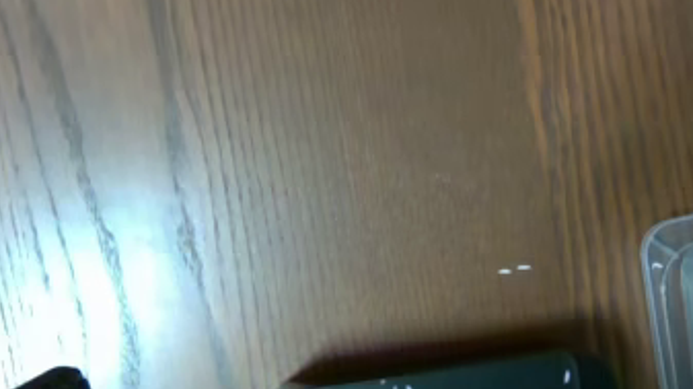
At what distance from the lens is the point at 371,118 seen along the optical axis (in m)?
0.36

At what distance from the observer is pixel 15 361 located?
376 mm

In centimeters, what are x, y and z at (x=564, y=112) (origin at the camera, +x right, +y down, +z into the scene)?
(12.0, -4.5, 35.6)

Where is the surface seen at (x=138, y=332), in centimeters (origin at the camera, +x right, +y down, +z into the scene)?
(-11.0, 7.3, 37.2)

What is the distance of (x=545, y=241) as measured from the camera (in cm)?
36.0

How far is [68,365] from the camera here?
0.38 meters

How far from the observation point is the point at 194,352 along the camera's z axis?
0.37 metres

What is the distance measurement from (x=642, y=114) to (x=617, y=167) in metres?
0.03

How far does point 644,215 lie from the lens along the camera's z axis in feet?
1.17

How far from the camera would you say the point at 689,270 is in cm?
35.1

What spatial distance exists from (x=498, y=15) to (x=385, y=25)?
6.2 centimetres

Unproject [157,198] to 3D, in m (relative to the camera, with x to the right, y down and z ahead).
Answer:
(-0.100, 0.002, 0.369)

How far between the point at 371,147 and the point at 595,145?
0.12 metres

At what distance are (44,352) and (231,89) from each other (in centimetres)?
17.3

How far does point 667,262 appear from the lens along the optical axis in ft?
1.16

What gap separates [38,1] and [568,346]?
1.126ft

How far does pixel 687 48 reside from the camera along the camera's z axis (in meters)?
0.35

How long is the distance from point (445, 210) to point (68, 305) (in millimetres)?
208
